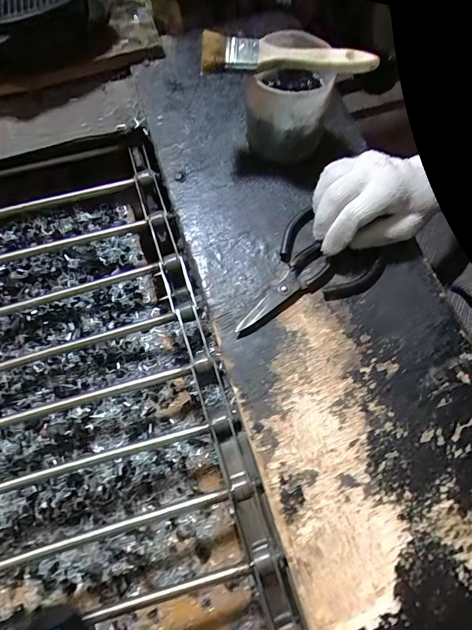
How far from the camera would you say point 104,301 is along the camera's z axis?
1.623 ft

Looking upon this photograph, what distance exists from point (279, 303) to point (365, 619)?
0.28 m

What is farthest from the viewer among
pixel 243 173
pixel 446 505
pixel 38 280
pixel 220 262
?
pixel 38 280

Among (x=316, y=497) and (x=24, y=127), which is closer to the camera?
(x=316, y=497)

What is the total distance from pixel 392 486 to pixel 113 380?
31.9cm

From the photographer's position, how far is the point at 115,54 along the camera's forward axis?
19.51 inches

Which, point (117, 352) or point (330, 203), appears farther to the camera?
point (117, 352)

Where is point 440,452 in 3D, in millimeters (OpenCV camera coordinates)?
(185, 124, 344)

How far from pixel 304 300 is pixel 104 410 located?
0.27 meters

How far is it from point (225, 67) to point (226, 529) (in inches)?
18.54

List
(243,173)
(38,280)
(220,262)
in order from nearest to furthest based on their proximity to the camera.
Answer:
(220,262) < (243,173) < (38,280)

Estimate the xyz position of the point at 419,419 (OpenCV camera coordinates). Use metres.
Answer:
(0.171, 0.097, 0.354)

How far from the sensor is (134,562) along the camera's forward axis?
0.42 metres

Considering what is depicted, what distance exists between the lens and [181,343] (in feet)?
1.59

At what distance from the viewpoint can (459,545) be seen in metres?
0.32

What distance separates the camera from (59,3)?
16.84 inches

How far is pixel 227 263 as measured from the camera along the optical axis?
0.41 m

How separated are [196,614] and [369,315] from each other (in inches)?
14.23

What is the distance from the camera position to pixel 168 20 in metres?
0.50

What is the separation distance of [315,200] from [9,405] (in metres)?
0.43

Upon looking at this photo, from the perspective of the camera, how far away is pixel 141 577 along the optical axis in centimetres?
41.2

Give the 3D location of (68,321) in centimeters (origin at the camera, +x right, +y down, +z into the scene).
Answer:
(-20.9, 0.9, 47.6)

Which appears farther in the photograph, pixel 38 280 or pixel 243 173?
pixel 38 280
